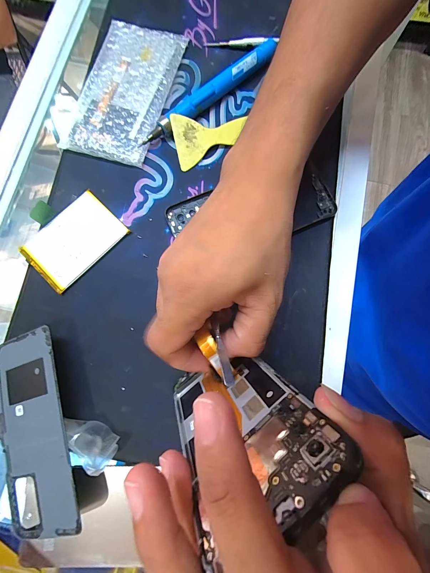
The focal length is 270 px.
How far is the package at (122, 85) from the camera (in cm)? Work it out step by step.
Endpoints: (148, 29), (99, 158)
Actual size ≈ 15.4 cm
Size in the image = sqrt((148 - 99)^2 + (158 - 29)^2) = 138 px
Depth = focal length * actual size / size in the image = 270 * 15.4 / 138 = 30.1 cm
